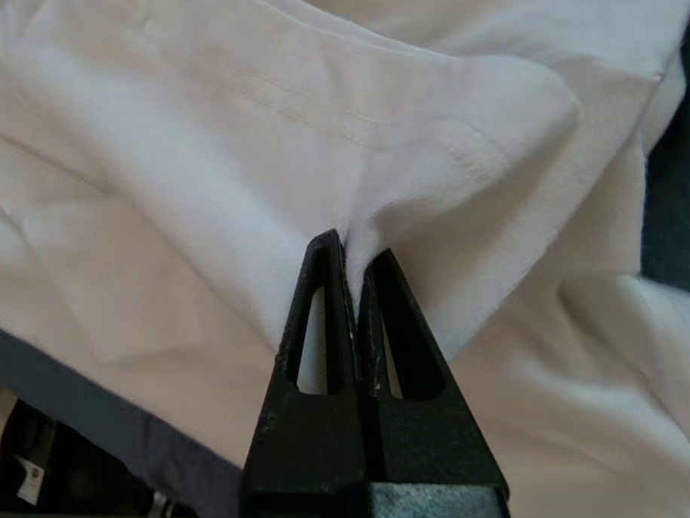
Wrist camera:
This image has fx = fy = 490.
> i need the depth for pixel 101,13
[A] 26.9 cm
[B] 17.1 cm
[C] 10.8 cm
B
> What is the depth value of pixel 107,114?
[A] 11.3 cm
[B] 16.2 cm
B
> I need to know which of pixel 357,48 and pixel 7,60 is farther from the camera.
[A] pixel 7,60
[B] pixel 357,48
A
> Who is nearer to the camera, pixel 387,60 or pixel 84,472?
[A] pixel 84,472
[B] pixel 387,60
B
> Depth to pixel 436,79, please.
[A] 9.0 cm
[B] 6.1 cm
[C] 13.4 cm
C
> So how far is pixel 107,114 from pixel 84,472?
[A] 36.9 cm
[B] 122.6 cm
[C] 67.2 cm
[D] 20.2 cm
C
